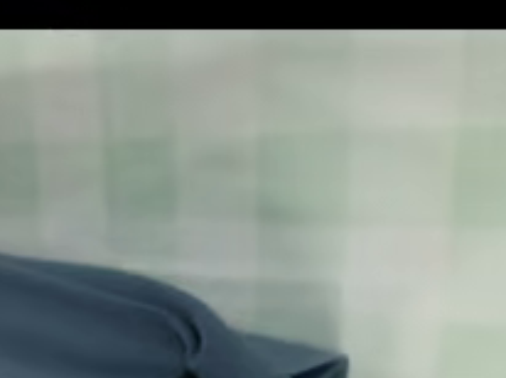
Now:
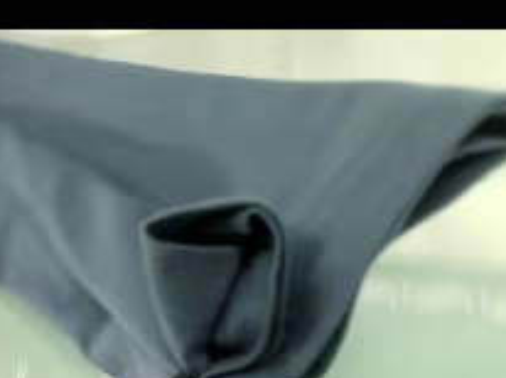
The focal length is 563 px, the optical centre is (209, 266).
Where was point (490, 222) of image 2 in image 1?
out of view
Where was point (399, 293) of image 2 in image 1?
out of view
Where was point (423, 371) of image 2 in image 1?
out of view
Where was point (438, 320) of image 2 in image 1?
out of view
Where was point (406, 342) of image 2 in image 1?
out of view
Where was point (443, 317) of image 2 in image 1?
out of view
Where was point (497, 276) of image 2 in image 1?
out of view
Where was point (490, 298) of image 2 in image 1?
out of view
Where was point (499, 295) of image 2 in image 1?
out of view
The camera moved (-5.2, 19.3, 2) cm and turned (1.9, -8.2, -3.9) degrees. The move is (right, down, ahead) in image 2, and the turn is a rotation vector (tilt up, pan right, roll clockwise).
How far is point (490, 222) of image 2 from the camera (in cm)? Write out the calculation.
In image 1: out of view, so can't triangulate
Depth ≈ 26.2 cm
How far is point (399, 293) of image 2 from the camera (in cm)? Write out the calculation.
In image 1: out of view, so can't triangulate
Depth ≈ 29.1 cm
